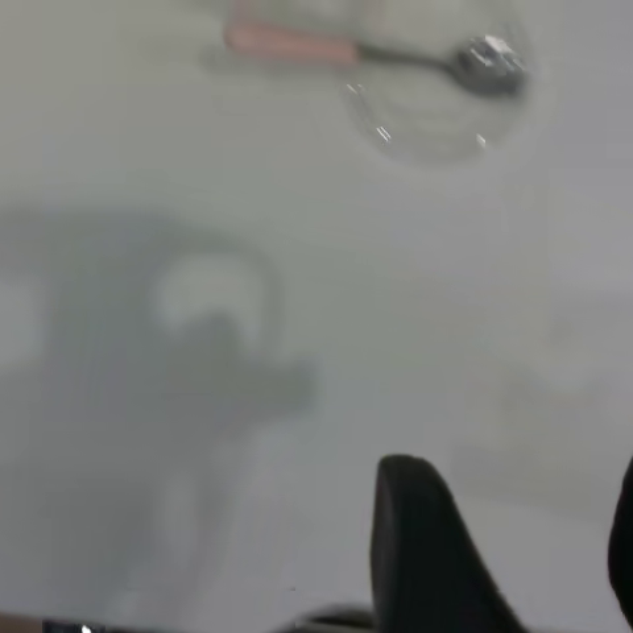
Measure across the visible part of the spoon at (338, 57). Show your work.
Real span ≈ 13.6 cm
Edge pixels: (236, 52), (523, 68)
Apparent span = sqrt((523 - 236)^2 + (68 - 52)^2) = 287 px
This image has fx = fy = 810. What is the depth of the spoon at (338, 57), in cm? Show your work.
Depth = focal length * real span / apparent span = 810 * 13.6 / 287 = 38.4 cm
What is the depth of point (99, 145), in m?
0.364
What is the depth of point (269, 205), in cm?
37.5
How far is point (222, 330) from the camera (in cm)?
37.5
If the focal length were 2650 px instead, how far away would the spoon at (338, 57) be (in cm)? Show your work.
Depth = focal length * real span / apparent span = 2650 * 13.6 / 287 = 125.6 cm
